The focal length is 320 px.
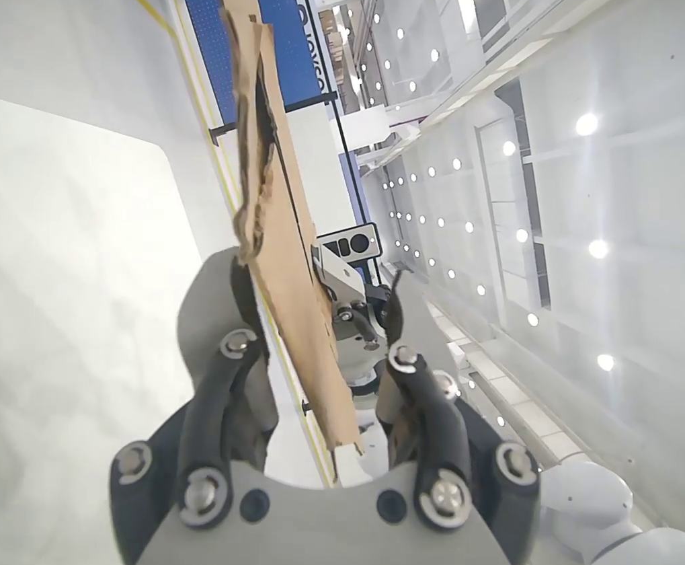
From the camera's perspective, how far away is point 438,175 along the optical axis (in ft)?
21.848

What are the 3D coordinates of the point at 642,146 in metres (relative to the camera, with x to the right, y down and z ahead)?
(3.101, -1.401, 3.218)

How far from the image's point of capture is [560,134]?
4.096 m

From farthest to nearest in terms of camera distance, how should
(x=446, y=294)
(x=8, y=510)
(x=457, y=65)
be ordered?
(x=446, y=294)
(x=457, y=65)
(x=8, y=510)

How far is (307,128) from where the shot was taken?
113.03 inches

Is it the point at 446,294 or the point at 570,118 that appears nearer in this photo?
the point at 570,118

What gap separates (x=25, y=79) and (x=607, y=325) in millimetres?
5526

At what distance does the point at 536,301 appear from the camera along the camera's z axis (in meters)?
5.103

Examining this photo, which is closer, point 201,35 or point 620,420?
point 201,35

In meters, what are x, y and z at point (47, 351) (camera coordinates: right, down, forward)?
(-0.252, 0.059, 0.253)

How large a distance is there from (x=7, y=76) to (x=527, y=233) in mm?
5692

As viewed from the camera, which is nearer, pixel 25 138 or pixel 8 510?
pixel 8 510

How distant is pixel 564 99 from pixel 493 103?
1227mm

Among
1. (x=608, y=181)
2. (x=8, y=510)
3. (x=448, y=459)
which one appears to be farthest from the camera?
(x=608, y=181)

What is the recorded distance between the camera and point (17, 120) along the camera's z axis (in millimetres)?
262

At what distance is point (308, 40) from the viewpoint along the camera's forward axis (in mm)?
2761

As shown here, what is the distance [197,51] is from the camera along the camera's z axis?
8.871 ft

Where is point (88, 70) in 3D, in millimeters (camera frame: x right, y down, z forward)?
(-1126, -943, 1293)

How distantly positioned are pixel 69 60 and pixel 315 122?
196.6 centimetres

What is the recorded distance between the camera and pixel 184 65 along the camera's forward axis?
2602 millimetres

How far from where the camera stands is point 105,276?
34.4 cm

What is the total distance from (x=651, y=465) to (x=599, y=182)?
3425 mm

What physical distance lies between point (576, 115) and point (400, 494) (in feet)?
16.864
